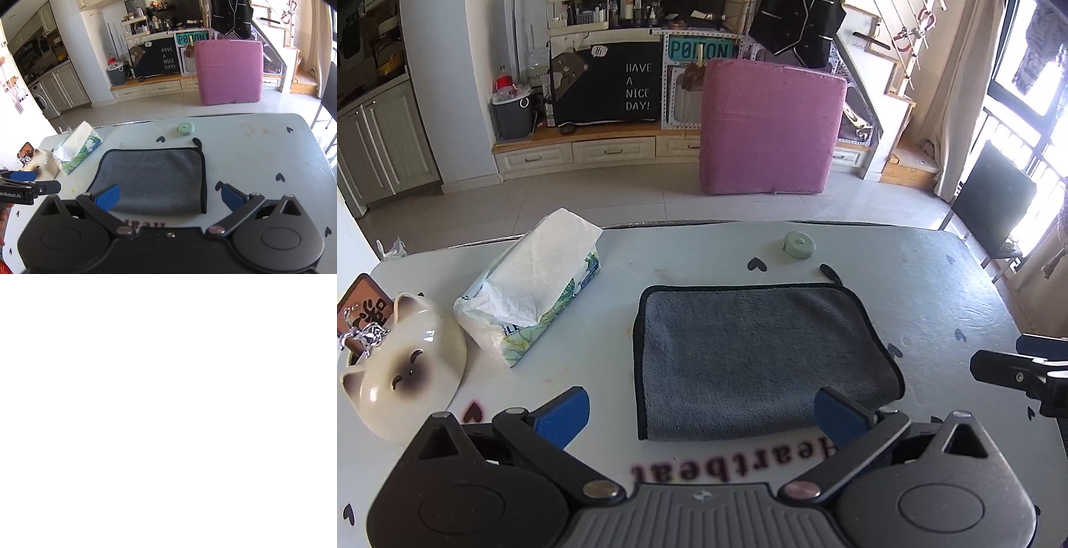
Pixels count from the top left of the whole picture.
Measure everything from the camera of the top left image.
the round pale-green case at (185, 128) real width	5.3 centimeters
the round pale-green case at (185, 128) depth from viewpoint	47.2 centimeters
